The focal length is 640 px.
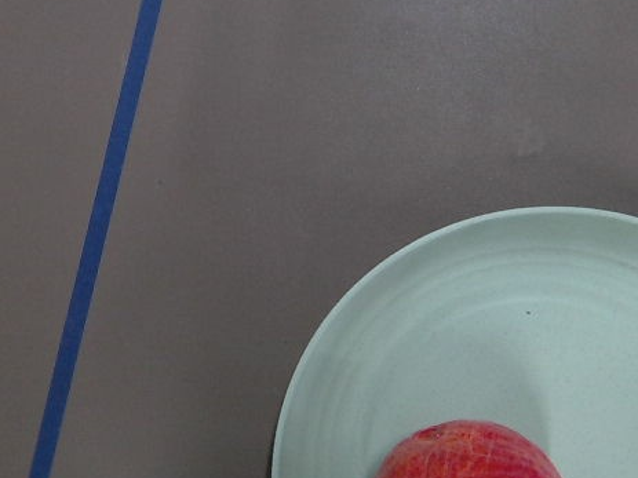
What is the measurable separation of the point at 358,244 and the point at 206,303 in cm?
7.9

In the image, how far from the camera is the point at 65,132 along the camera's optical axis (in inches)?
12.23

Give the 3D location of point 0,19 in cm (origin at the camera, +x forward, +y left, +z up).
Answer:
(31.5, 16.2, 11.2)

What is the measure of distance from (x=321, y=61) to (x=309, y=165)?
0.05m

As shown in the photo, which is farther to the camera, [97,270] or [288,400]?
[97,270]

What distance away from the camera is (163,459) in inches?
11.90

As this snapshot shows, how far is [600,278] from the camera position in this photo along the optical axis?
0.935ft

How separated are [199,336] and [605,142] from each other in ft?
0.69

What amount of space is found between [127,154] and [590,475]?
0.26 metres

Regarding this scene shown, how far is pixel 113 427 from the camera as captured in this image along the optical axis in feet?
1.00

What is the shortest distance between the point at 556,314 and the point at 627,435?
0.198 ft

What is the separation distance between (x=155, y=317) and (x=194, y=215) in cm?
5.3

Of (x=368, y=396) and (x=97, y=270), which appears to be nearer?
(x=368, y=396)

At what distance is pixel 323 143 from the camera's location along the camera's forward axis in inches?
11.95

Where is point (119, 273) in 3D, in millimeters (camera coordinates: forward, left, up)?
(307, 98, -17)

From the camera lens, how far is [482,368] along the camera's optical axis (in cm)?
28.9

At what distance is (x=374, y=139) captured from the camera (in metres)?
0.30

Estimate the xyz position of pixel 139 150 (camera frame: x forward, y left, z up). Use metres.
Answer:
(0.308, 0.088, 0.043)

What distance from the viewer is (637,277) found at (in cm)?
28.2

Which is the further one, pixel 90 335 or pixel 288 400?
pixel 90 335

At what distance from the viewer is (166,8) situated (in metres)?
0.31
